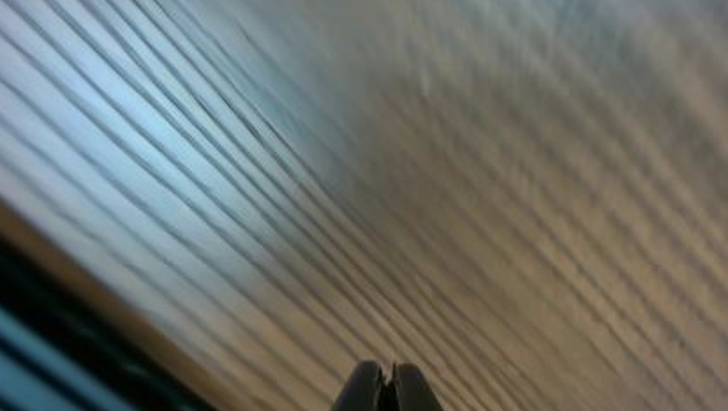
Could you check if the spot at x=321, y=380 is closer to the camera than 14 cm? (yes/no) Answer: No.
Tell me how far into the scene the spot at x=707, y=313 sits, measured from the camera. Answer: The camera is 17.2 cm from the spot at x=707, y=313.
Work out which of the spot at x=508, y=313 and the spot at x=316, y=25 is closer to the camera. Answer: The spot at x=316, y=25 is closest.
From where this photo was taken, how far away is the spot at x=304, y=140? Answer: About 14.9 cm.
the depth at the spot at x=182, y=154? Answer: 15.3 cm, roughly.
From the camera, how far is the spot at x=531, y=270? Answer: Maybe 16.7 cm.
